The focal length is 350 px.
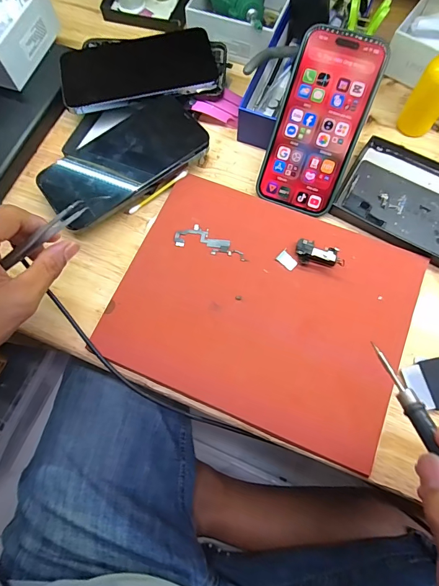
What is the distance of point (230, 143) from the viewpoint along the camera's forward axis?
37.4 centimetres

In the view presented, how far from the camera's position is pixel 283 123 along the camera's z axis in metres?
0.320

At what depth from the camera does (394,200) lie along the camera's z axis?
0.342m

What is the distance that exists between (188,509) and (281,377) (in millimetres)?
263

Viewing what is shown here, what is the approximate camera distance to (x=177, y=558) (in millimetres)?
381

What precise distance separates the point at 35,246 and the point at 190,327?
13.7 cm

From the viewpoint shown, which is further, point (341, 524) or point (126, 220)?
point (341, 524)

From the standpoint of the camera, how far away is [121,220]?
34.5 centimetres

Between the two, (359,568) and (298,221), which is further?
(359,568)

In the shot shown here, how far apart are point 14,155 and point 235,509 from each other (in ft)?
1.627

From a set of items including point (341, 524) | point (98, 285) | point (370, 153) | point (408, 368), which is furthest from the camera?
point (341, 524)

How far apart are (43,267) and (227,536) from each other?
0.411 m

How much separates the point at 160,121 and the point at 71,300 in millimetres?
193

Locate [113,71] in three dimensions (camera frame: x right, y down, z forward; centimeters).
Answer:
(-11.0, -23.1, 36.5)

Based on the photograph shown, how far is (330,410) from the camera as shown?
282 millimetres

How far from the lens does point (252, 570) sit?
1.396ft

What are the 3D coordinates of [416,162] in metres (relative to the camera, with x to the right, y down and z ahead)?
(0.198, -0.131, 0.353)

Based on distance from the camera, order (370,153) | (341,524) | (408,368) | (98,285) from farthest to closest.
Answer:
1. (341,524)
2. (370,153)
3. (98,285)
4. (408,368)

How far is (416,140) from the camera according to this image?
36.8cm

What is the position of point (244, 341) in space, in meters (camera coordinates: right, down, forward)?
(0.021, 0.041, 0.298)

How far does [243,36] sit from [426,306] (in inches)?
13.32

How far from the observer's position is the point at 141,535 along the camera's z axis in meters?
0.383

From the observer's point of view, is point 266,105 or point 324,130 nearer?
point 324,130
